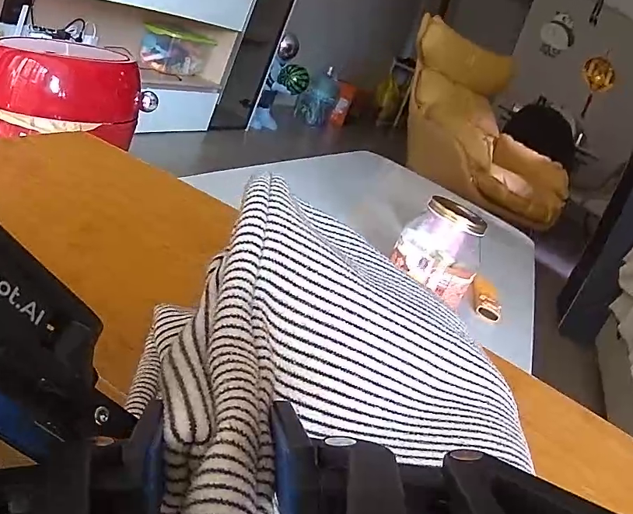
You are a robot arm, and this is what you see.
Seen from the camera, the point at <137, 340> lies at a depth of 0.9 ft.
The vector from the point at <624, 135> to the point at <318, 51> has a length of 10.9 ft.
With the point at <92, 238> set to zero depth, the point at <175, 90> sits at 6.9 ft.
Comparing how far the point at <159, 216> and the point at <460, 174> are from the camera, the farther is the point at <460, 174>.
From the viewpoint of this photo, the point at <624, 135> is 16.9 ft away.
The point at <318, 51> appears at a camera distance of 12.7 ft.
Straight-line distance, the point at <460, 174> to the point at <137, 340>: 6.9 ft.
